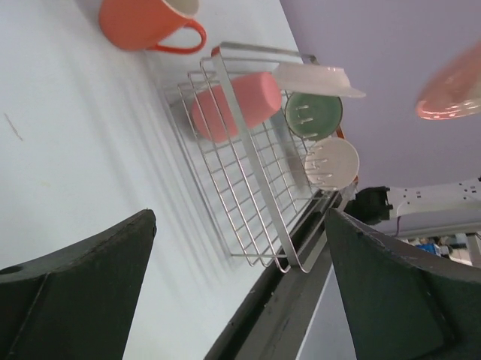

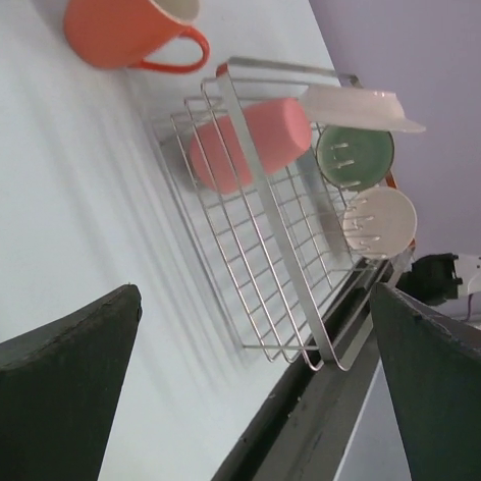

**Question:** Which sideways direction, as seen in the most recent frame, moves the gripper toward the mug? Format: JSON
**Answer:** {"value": "left"}

